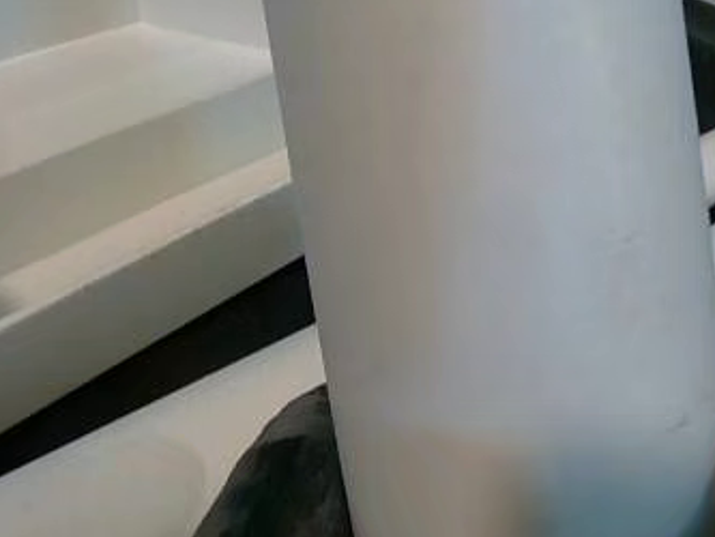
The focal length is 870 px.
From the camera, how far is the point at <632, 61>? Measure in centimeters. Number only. 6.4
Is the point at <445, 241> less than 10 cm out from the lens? Yes
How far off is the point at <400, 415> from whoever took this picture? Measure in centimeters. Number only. 6.7
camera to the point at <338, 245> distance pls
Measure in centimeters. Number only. 6.8
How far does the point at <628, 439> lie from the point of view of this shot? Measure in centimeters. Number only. 6.4
